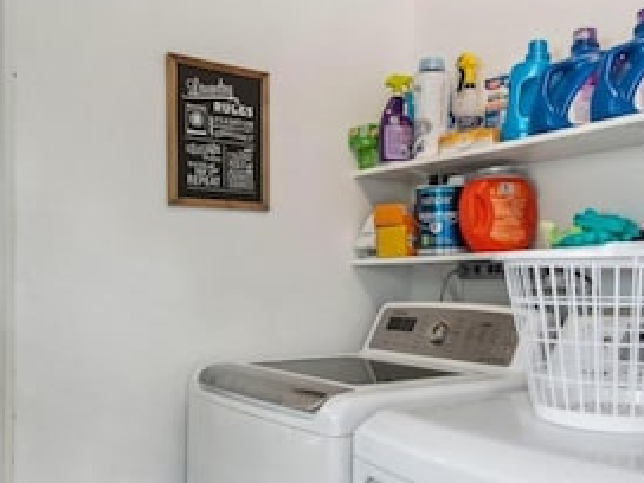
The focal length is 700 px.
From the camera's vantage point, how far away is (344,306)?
2214 millimetres

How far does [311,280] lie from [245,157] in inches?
16.6

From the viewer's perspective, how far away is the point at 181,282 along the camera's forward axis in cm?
191

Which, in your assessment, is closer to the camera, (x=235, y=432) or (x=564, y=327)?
(x=564, y=327)

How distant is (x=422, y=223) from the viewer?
203 centimetres

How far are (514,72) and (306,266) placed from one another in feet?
2.70

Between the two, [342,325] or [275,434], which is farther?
[342,325]

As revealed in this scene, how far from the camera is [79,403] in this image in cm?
175

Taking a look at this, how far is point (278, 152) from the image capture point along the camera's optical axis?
2.09 m

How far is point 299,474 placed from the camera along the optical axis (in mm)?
1349

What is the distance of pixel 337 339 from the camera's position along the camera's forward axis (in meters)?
2.19

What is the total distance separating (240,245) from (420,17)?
103 cm

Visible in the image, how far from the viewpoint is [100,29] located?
1.81 m

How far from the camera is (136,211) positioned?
185 centimetres

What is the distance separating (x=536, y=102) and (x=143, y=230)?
107 centimetres

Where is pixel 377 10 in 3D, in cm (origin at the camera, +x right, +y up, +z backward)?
(19, 76, -232)

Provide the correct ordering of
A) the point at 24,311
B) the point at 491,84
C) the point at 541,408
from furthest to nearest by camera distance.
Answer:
the point at 491,84 → the point at 24,311 → the point at 541,408

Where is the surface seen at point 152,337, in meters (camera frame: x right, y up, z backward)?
(-0.43, -0.25, -1.86)

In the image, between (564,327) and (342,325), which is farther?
(342,325)

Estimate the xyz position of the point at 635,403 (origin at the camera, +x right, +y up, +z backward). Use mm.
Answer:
(499, -257, -1076)

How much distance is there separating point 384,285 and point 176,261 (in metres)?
0.72

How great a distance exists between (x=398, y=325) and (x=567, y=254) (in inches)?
39.6

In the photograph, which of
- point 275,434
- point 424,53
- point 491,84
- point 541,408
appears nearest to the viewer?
point 541,408
